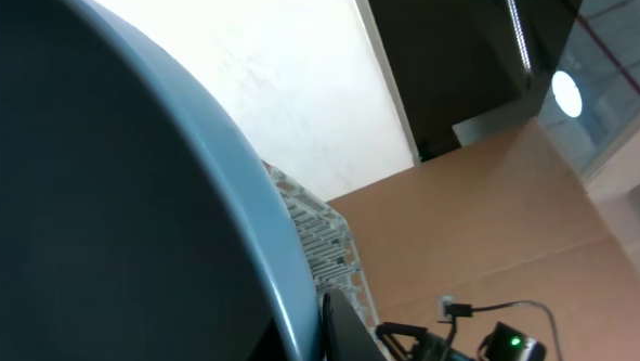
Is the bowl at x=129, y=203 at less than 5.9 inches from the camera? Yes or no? Yes
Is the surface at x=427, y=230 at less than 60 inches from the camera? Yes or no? Yes
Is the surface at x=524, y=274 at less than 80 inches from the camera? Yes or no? Yes
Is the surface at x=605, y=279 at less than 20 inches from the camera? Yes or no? No
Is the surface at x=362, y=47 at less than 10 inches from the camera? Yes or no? No
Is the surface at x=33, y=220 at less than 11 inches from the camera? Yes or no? Yes
